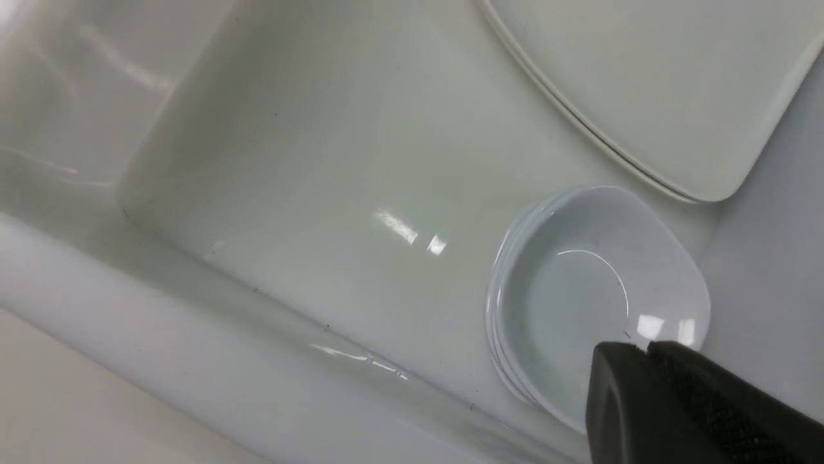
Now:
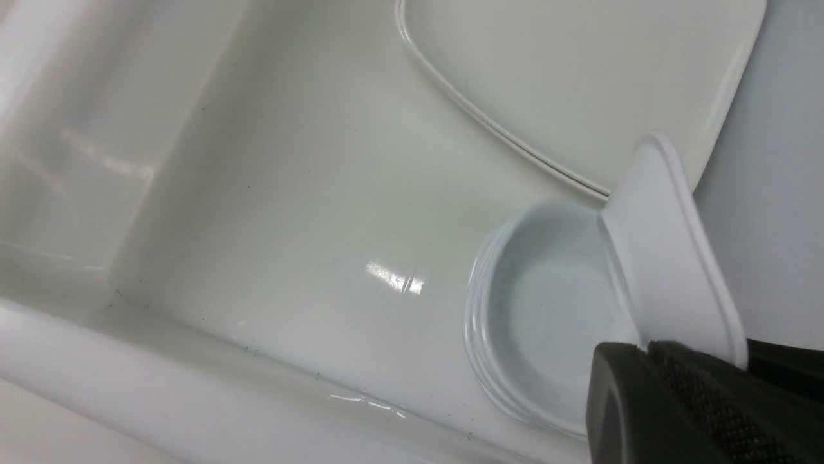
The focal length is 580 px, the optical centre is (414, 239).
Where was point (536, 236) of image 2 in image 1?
[574, 216]
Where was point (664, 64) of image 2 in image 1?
[730, 50]
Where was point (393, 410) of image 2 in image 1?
[397, 372]
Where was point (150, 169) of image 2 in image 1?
[170, 81]
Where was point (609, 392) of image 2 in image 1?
on the gripper
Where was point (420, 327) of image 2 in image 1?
[435, 292]
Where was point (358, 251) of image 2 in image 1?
[382, 204]
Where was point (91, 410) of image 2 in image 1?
[101, 355]
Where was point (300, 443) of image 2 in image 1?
[325, 416]
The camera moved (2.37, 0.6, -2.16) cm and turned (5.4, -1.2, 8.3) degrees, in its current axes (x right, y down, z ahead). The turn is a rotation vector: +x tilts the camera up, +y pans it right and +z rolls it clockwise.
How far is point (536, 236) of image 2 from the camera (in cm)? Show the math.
Same point in image 1: (574, 216)
Lens distortion: small
With the camera's turn undone = (574, 216) rotated by (-5.4, 1.2, -8.3) degrees = (586, 247)
Parallax in x = 586 − 536 = 50 px
Pixels from centre = 586 − 414 = 172 px
Depth = (focal length × move right − pixels from centre × move ahead) ÷ parallax = (580 × 2.37 − 172 × (-2.16)) ÷ 50 = (1374.6 − (-371.52)) ÷ 50 = 1746.12 ÷ 50 = 34.9 cm
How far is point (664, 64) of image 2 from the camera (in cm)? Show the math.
Same point in image 1: (730, 50)
Lens distortion: small
With the camera's turn undone = (730, 50) rotated by (-5.4, 1.2, -8.3) degrees = (710, 64)
Parallax in x = 710 − 664 = 46 px
Pixels from centre = 710 − 414 = 296 px
Depth = (focal length × move right − pixels from centre × move ahead) ÷ parallax = (580 × 2.37 − 296 × (-2.16)) ÷ 46 = (1374.6 − (-639.36)) ÷ 46 = 2013.96 ÷ 46 = 43.8 cm
